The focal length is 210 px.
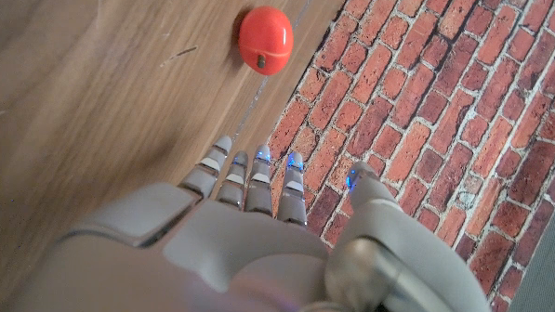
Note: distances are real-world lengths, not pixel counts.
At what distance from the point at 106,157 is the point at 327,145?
0.535m

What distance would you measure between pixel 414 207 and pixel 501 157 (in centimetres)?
29.7

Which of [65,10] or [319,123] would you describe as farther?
[319,123]

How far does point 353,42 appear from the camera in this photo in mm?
636

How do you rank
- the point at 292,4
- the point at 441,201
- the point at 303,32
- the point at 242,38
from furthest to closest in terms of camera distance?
the point at 441,201 → the point at 303,32 → the point at 292,4 → the point at 242,38

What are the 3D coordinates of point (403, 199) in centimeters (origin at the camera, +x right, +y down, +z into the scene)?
(36.3, 11.6, 58.7)

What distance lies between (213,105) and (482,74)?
0.799m

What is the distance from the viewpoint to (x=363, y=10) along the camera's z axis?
645mm

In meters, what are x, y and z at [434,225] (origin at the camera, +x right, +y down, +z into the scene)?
(0.452, 0.185, 0.580)

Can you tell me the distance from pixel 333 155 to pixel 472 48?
517mm

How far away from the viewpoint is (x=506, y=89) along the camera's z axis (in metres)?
0.610

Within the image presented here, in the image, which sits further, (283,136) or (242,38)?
(283,136)

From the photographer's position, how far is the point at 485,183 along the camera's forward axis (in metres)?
0.591

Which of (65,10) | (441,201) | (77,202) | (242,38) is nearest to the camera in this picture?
(65,10)

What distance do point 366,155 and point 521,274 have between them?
1.672 feet

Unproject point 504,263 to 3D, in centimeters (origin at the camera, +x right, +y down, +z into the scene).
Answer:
(63.3, 27.7, 55.6)

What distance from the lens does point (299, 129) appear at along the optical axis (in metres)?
0.615

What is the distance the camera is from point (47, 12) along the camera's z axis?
88 mm

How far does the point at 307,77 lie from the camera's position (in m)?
0.629

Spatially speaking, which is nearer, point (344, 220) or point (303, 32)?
point (303, 32)

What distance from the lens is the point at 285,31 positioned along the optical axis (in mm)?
205

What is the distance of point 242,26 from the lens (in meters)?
0.205

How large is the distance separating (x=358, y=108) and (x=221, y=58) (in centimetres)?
50.1
